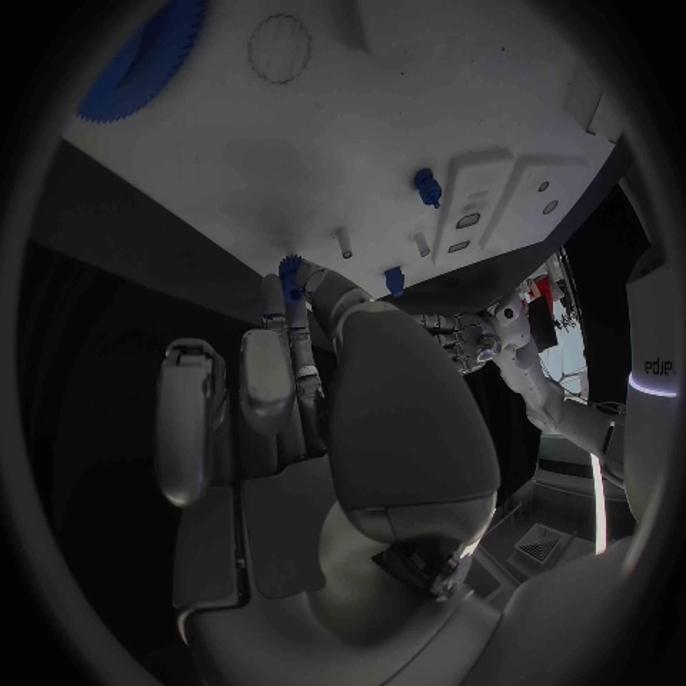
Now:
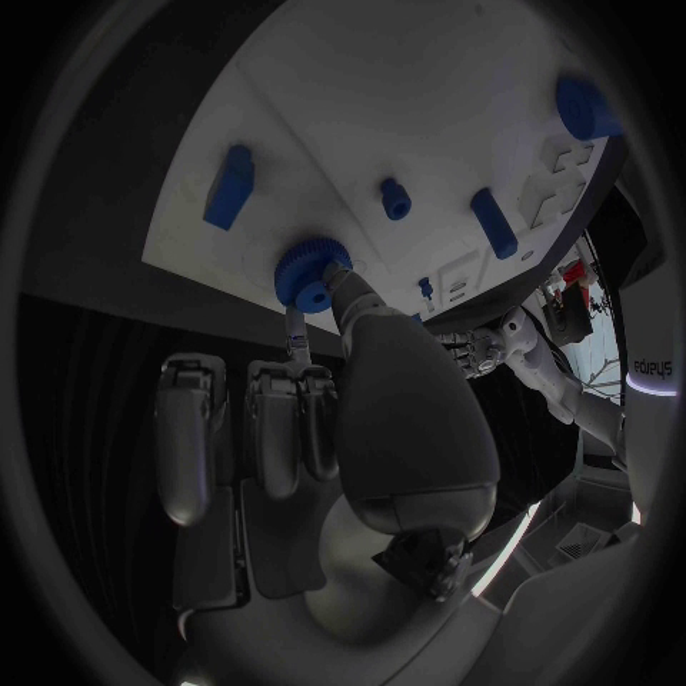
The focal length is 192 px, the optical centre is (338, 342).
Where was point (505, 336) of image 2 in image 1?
[497, 326]
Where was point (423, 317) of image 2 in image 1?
[402, 280]
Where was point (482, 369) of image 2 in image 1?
[476, 363]
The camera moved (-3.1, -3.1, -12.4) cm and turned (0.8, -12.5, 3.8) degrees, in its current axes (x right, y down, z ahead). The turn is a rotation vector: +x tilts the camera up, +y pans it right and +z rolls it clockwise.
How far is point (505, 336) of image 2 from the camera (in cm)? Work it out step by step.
In image 1: (497, 326)
Lens distortion: too large to triangulate
Depth by eye ~ 34.1 cm
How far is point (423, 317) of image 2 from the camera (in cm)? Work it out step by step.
In image 1: (402, 280)
Lens distortion: too large to triangulate
Depth by eye ~ 33.8 cm
